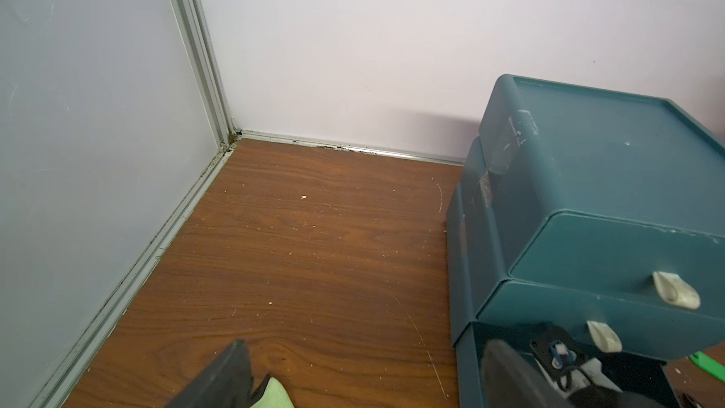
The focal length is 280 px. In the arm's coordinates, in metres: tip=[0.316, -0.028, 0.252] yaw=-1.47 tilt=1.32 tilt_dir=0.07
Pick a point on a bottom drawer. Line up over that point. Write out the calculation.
Bottom drawer: at (659, 332)
Where the gripper would land: below the image
Error right in the image ≈ 0.258 m
Error up in the image ≈ 0.058 m
Image right, in the arm's axes = (cos(yaw), sin(yaw)) = (cos(-1.47), sin(-1.47)) = (0.101, -0.995)
Image up, in the arm's axes = (-sin(yaw), cos(yaw)) = (0.995, 0.101)
Move = error right × image right + error up × image up = 0.258 × (0.101, -0.995) + 0.058 × (0.995, 0.101) = (0.084, -0.251) m
Target = tip + move = (0.316, -0.028) + (0.084, -0.251) = (0.400, -0.279) m
Distance to move = √(0.084² + (-0.251)²) = 0.265 m
Lined up already (within 0.02 m)? 0.265 ≥ 0.02, so no
